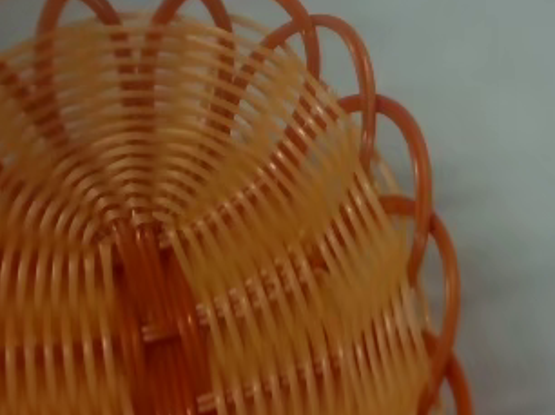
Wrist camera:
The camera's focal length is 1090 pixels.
Locate the basket with one point.
<136, 341>

Judging from the image, how far is pixel <22, 352> from pixel <289, 122>? Tell me briefly.
Roughly 7.8 centimeters.

Between pixel <19, 71> and pixel <503, 42>, what's the distance? Tell me briefly.
About 12.6 centimeters.

